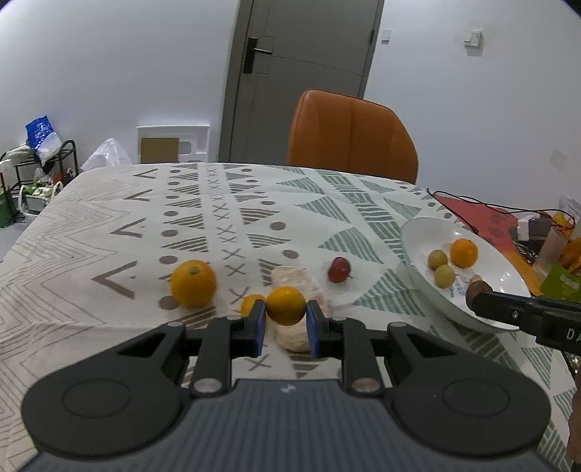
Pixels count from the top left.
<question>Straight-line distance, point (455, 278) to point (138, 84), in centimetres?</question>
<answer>171.2</answer>
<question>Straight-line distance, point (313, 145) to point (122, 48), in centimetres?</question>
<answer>137.7</answer>
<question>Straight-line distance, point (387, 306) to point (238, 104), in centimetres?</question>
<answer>154.0</answer>
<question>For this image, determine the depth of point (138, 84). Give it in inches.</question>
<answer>47.2</answer>
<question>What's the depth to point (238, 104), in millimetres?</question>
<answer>1445</answer>
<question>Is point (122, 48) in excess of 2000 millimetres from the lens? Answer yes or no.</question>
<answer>no</answer>
